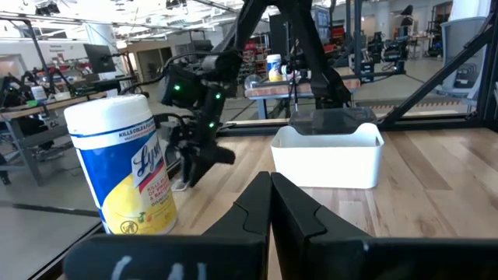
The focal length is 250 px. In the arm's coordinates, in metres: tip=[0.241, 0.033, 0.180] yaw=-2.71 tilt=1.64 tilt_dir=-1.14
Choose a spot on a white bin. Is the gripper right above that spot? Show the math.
White bin: pixel (320, 160)
Going straight down, the gripper lands: below the image
Gap right in the image ≈ 0.094 m
Gap up in the image ≈ 0.306 m
Image right, in the arm's axes = (cos(yaw), sin(yaw)) = (cos(-2.71), sin(-2.71)) = (-0.908, -0.418)
Image up, in the arm's axes = (-sin(yaw), cos(yaw)) = (0.418, -0.908)
Move = gap right × image right + gap up × image up = 0.094 × (-0.908, -0.418) + 0.306 × (0.418, -0.908) = (0.043, -0.317) m
Goal = tip + move = (0.241, 0.033) + (0.043, -0.317) = (0.284, -0.284) m
Distance to move = √(0.043² + (-0.317)²) = 0.320 m
Lined up (within 0.02 m)? 0.320 ≥ 0.02, so no
